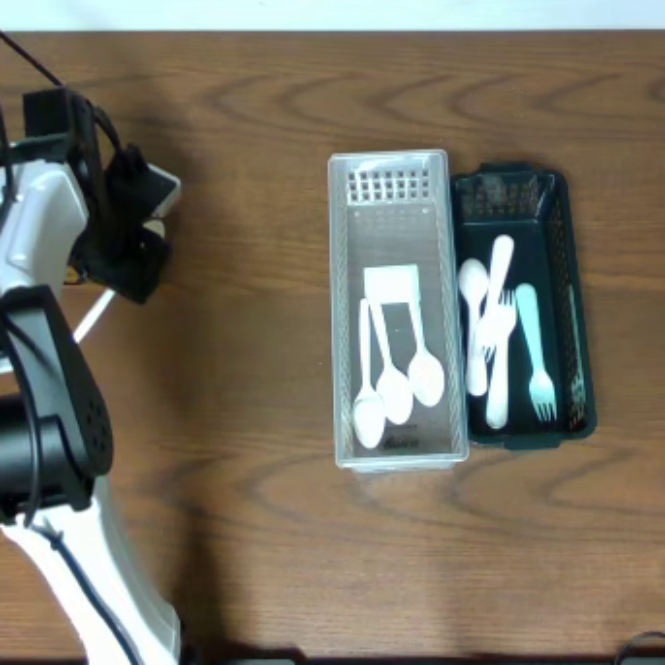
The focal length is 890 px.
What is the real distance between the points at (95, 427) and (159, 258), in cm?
35.6
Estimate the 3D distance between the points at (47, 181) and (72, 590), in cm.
28.9
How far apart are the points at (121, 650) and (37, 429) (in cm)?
20.5
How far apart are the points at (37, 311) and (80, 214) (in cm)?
18.4
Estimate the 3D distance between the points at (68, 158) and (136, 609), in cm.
33.9
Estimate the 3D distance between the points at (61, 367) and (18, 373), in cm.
2.4
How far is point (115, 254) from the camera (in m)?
0.83
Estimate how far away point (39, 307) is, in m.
0.51
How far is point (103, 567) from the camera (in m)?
0.59
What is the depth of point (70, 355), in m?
0.54
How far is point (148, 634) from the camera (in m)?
0.65
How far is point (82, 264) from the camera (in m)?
0.85
